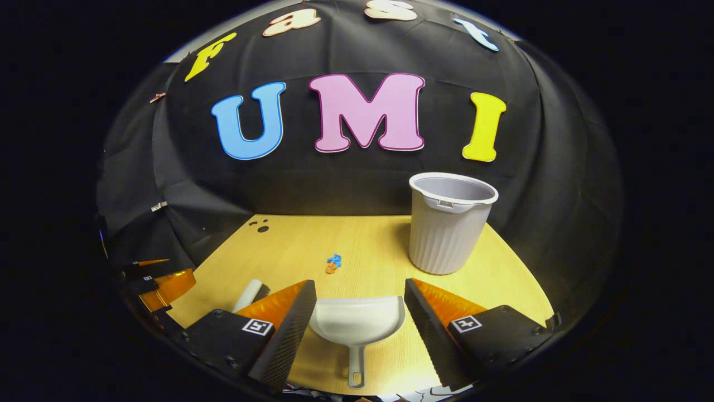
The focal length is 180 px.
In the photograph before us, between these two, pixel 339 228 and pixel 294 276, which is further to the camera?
pixel 339 228

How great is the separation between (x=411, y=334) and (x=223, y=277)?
558mm

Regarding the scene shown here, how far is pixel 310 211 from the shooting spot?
0.74 m

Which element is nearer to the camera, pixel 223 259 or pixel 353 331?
pixel 353 331

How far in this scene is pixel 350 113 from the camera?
0.49 metres

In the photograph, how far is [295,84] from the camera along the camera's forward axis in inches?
16.70

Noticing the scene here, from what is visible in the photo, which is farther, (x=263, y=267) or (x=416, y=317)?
(x=263, y=267)

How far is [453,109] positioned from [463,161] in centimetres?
21.7

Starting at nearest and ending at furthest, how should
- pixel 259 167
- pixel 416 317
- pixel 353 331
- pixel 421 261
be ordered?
1. pixel 416 317
2. pixel 353 331
3. pixel 421 261
4. pixel 259 167

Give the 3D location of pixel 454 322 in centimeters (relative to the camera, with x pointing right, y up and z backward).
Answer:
(5.2, -7.1, -6.5)

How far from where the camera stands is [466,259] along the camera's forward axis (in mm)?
390

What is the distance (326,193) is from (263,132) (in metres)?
0.36

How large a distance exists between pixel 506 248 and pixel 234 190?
1.14 m

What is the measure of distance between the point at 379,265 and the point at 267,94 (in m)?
0.72

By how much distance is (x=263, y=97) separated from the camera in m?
0.43

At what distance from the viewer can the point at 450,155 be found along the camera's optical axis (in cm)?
54.1

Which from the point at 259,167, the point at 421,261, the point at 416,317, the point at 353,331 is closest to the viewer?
the point at 416,317

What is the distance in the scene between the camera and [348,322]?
0.986 ft

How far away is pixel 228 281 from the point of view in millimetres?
394

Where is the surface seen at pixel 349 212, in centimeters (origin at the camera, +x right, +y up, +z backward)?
(-3.6, -3.3, -73.4)

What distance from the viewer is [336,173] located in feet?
2.05

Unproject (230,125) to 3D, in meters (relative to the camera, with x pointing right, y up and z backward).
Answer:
(-0.478, 0.338, -0.475)

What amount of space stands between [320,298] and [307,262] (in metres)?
0.15
